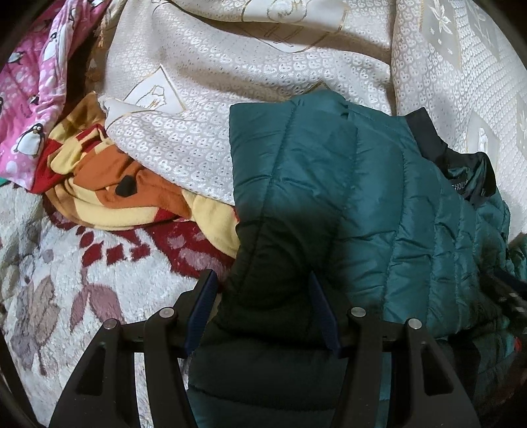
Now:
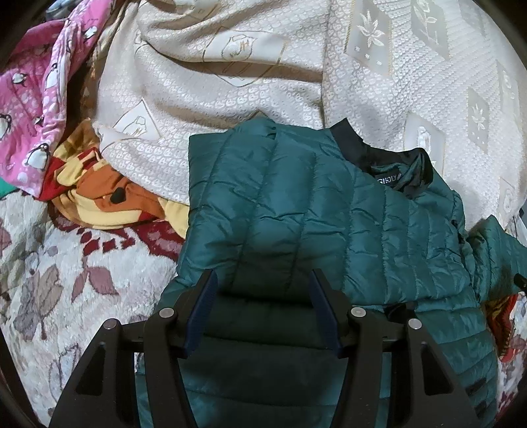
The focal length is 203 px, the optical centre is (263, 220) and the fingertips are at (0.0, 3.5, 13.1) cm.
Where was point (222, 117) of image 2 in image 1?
[273, 85]
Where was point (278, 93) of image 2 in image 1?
[343, 65]
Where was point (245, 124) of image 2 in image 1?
[306, 97]
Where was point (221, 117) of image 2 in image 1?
[271, 86]
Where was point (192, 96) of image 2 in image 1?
[230, 56]
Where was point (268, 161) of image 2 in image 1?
[353, 153]
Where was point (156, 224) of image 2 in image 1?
[178, 224]
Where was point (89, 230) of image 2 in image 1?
[90, 230]
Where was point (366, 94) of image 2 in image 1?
[441, 84]
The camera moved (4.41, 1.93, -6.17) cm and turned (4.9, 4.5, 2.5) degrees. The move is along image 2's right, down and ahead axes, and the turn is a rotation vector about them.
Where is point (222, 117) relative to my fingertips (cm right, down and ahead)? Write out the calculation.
Same point in image 1: (273, 85)
Lens distortion: too large to triangulate
Estimated depth: about 23.7 cm
Right of the camera: about -5.3 cm
Down from the camera: about -13.6 cm
Offset = (right, down, depth) - fingertips = (-5.3, -13.6, 23.7) - (0.0, 3.5, 13.1) = (-5.3, -17.1, 10.6) cm
Would the fingertips close on that exact spot? no
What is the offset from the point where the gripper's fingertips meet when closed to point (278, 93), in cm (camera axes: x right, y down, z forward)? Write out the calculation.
Same point in image 1: (343, 65)
Lens distortion: too large to triangulate
Estimated depth: about 23.6 cm
Right of the camera: about 2.1 cm
Down from the camera: about -17.3 cm
Offset = (right, down, depth) - fingertips = (2.1, -17.3, 23.6) - (0.0, 3.5, 13.1) = (2.1, -20.8, 10.5) cm
Would the fingertips close on that exact spot? no
